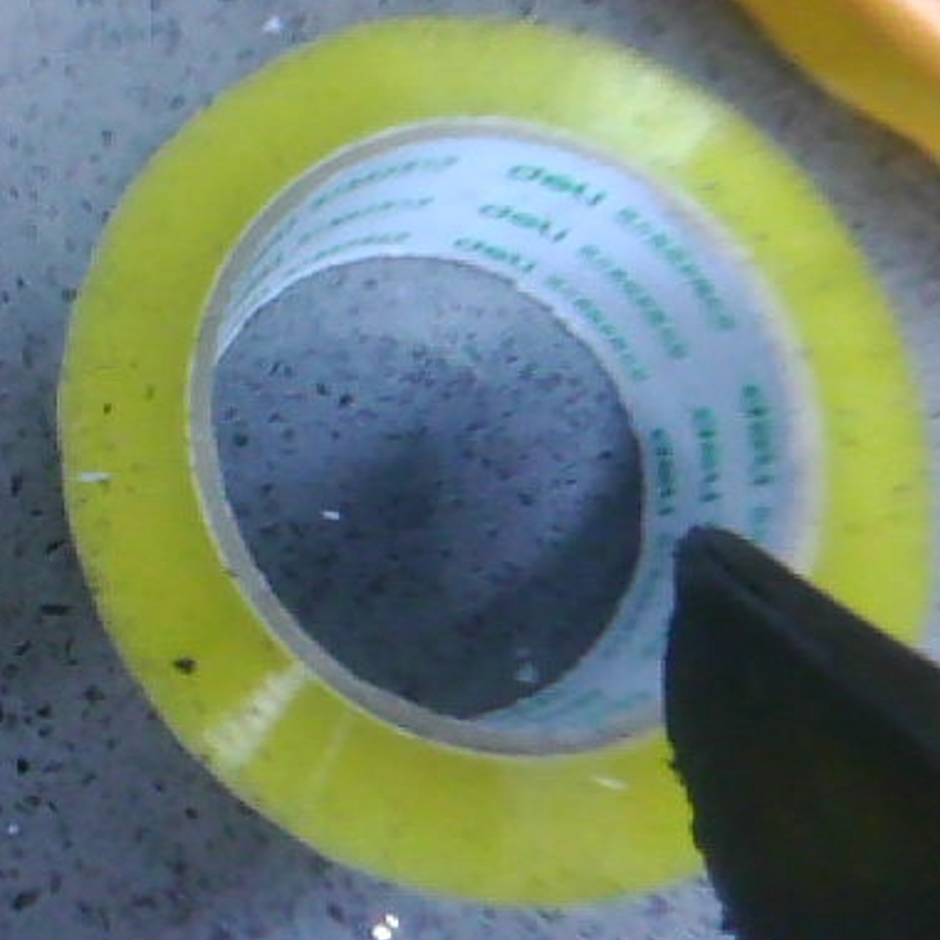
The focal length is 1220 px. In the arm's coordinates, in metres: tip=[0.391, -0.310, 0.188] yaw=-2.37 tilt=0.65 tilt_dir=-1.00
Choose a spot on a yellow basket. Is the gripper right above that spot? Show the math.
Yellow basket: pixel (871, 18)
Spot straight below the gripper: (288, 679)
Offset right in the image ≈ 0.077 m
Offset up in the image ≈ 0.089 m
Image right, in the arm's axes = (cos(yaw), sin(yaw)) = (cos(-2.37), sin(-2.37)) = (-0.717, -0.697)
Image up, in the arm's axes = (-sin(yaw), cos(yaw)) = (0.697, -0.717)
Move = offset right × image right + offset up × image up = 0.077 × (-0.717, -0.697) + 0.089 × (0.697, -0.717) = (0.007, -0.117) m
New position = tip + move = (0.391, -0.310) + (0.007, -0.117) = (0.398, -0.427) m
Distance to move = √(0.007² + (-0.117)²) = 0.117 m
Lined up (within 0.02 m)? 0.117 ≥ 0.02, so no
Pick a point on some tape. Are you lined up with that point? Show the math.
Tape: pixel (530, 154)
Spot straight below the gripper: (288, 679)
Offset right in the image ≈ 0.032 m
Offset up in the image ≈ 0.068 m
Image right, in the arm's axes = (cos(yaw), sin(yaw)) = (cos(-2.37), sin(-2.37)) = (-0.717, -0.697)
Image up, in the arm's axes = (-sin(yaw), cos(yaw)) = (0.697, -0.717)
Move = offset right × image right + offset up × image up = 0.032 × (-0.717, -0.697) + 0.068 × (0.697, -0.717) = (0.024, -0.071) m
New position = tip + move = (0.391, -0.310) + (0.024, -0.071) = (0.415, -0.381) m
Distance to move = √(0.024² + (-0.071)²) = 0.075 m
Lined up (within 0.02 m)? 0.075 ≥ 0.02, so no
